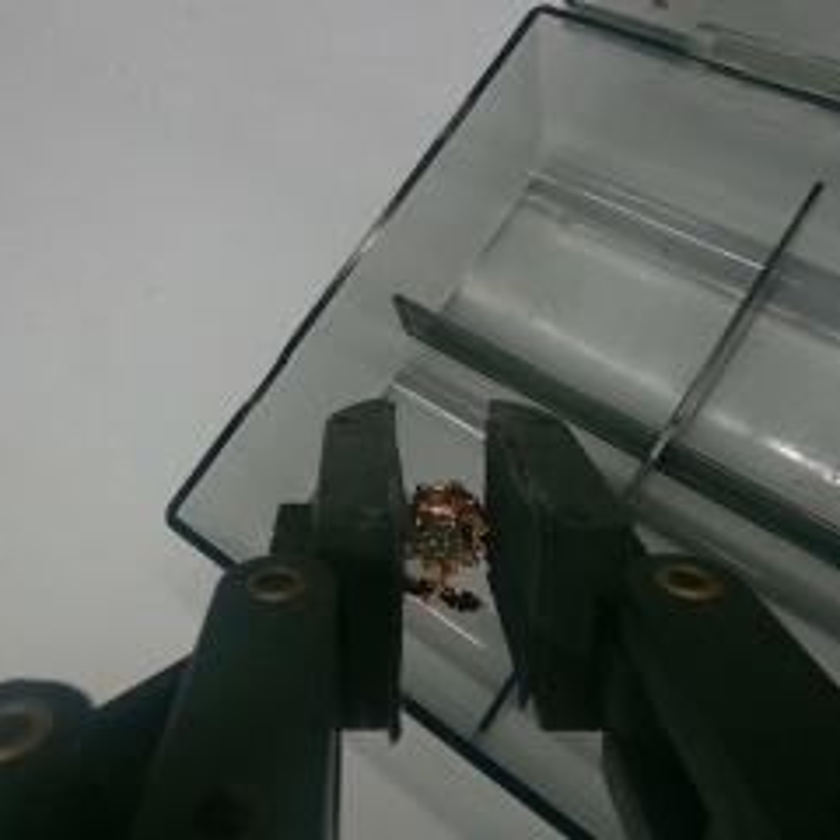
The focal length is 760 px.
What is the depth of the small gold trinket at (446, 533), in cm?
9.6
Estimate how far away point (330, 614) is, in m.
0.067
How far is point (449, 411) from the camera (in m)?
0.168
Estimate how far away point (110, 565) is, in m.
0.180
